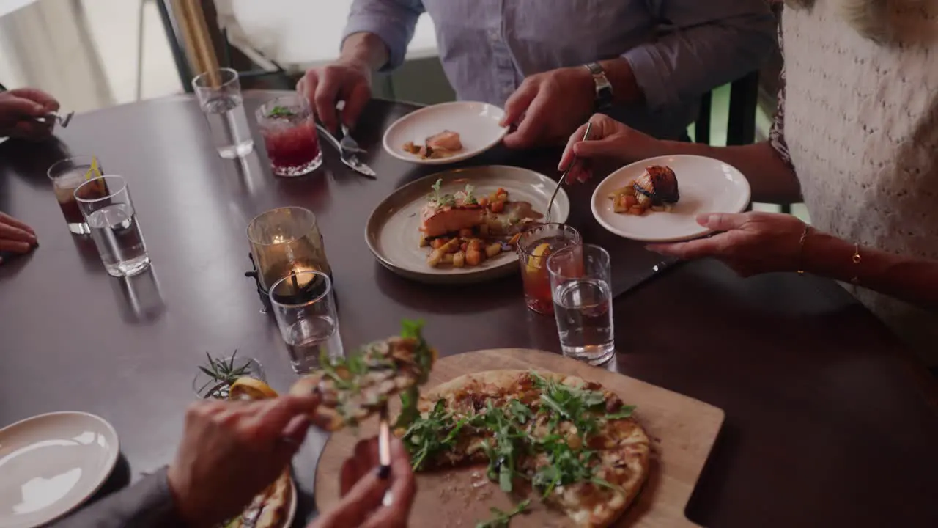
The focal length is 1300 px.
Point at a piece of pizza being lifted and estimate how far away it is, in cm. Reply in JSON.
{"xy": [371, 378], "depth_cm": 115.5}
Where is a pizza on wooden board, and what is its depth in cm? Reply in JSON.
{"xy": [536, 440], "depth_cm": 130.1}
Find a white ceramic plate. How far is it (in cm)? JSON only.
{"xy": [412, 199], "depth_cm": 177.8}
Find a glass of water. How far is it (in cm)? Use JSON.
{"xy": [582, 301], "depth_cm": 142.4}
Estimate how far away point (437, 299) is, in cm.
156.7
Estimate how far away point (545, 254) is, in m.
1.48
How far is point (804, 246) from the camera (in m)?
1.47
